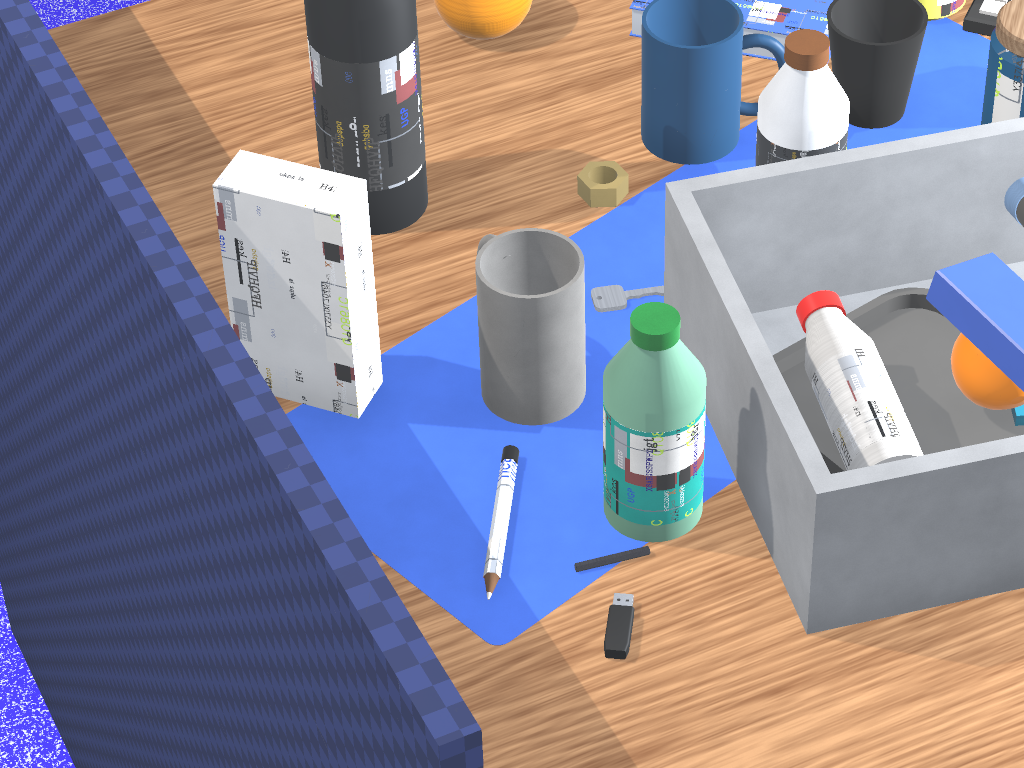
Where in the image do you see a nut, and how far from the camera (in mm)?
(603,184), 1925 mm

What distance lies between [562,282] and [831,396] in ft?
0.65

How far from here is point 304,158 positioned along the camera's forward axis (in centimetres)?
198.5

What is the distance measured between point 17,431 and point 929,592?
2.484 ft

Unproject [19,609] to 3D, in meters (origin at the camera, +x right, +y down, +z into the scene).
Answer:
(-0.442, 0.202, 2.407)

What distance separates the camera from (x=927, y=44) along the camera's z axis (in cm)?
206.8

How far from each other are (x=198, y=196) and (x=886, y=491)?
63.0 cm

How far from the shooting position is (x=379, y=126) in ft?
6.08

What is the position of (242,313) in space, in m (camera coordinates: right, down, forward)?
(-0.176, -0.046, 1.752)

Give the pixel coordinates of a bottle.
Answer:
(853, 386)

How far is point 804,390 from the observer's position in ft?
5.83

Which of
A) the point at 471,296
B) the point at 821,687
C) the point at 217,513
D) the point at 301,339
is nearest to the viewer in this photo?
the point at 217,513

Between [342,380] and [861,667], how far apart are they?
1.292ft

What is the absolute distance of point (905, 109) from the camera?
6.588ft

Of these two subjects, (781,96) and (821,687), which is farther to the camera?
(781,96)

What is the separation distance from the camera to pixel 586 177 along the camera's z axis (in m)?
1.93

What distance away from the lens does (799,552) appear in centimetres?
160.5

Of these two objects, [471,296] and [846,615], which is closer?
[846,615]

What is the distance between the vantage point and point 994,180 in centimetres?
181.3
